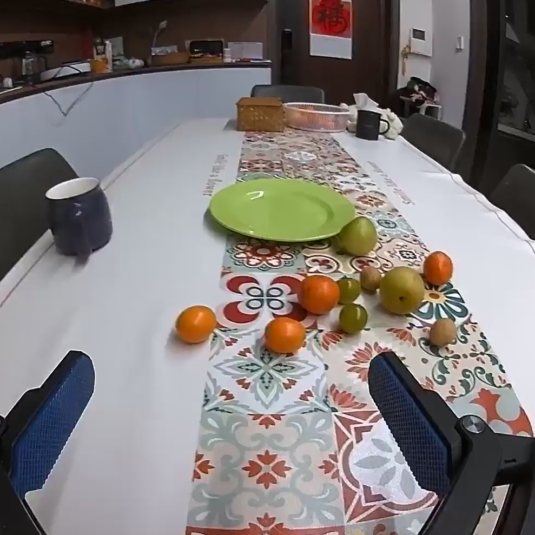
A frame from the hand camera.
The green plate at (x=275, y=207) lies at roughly 521 mm from the camera.
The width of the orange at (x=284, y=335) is 35 mm.
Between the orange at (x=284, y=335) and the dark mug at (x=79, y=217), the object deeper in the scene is the dark mug.
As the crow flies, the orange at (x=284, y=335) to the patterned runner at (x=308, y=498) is 134 mm.
